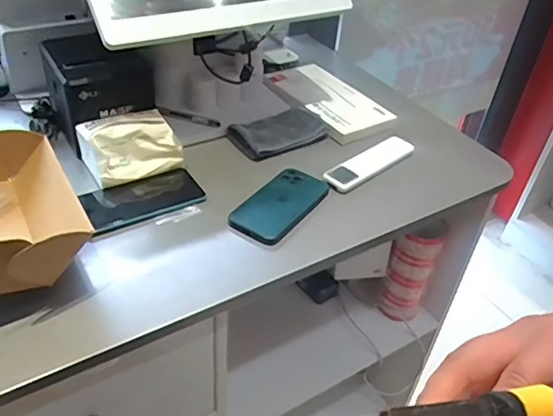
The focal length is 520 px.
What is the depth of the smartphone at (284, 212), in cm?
70.1
